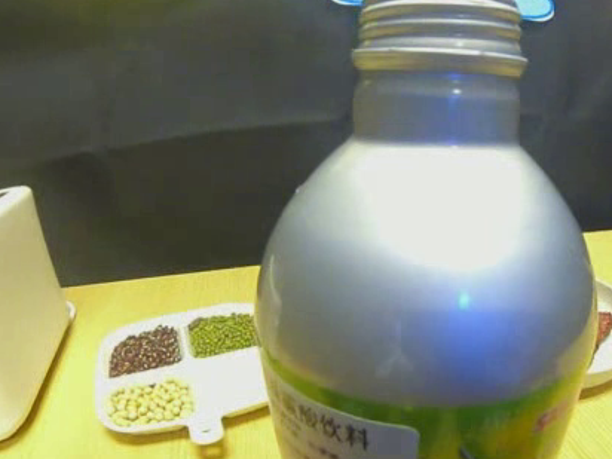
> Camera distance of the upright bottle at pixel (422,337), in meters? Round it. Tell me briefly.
The distance between the lens and the upright bottle at pixel (422,337) is 0.07 meters.
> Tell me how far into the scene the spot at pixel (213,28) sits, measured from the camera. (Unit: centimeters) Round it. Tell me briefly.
Measured from the camera, the spot at pixel (213,28) is 56 centimeters away.
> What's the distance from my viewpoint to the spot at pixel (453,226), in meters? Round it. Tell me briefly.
Seen from the camera, the spot at pixel (453,226) lies at a depth of 0.07 meters.
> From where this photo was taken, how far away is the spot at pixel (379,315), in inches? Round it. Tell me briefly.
In camera coordinates, the spot at pixel (379,315) has a depth of 3 inches.
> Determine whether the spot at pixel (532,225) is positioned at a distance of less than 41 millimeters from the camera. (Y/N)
N
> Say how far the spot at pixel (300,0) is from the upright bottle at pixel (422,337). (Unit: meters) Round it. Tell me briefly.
From the spot at pixel (300,0) to the upright bottle at pixel (422,337) it is 0.62 meters.
